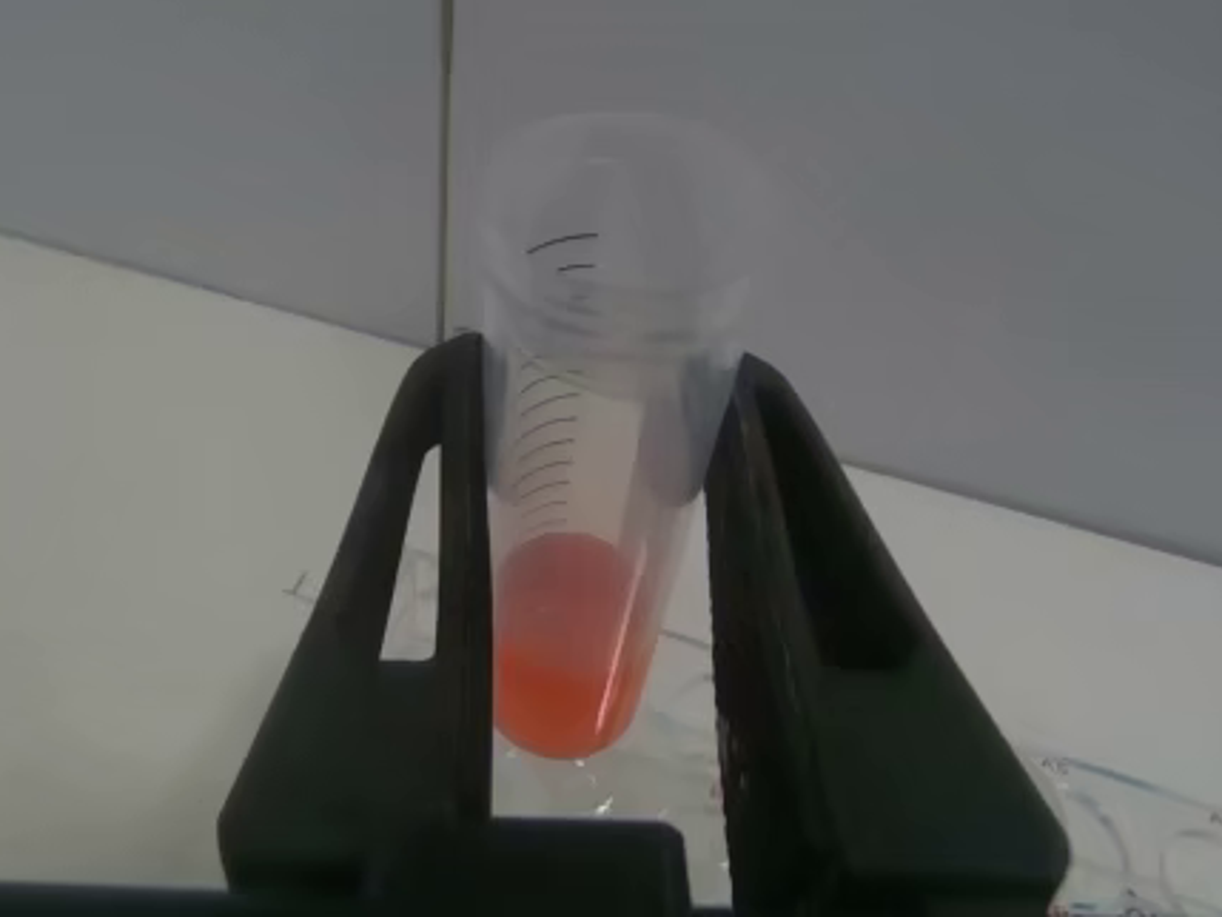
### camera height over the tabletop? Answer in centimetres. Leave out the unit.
27.3

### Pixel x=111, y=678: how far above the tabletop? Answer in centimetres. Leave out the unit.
0.0

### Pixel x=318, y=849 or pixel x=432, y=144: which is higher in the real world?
pixel x=318, y=849

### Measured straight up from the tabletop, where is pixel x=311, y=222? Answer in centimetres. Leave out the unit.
5.9

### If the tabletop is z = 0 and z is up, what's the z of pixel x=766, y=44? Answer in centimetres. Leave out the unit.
17.0

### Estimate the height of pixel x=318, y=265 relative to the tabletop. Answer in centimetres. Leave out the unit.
3.8

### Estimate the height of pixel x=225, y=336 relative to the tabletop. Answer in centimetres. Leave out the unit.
0.0

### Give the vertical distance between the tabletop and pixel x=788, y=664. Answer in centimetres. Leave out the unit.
20.5

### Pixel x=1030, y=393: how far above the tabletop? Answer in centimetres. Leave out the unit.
5.6

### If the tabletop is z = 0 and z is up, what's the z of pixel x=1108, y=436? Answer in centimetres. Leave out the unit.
4.5

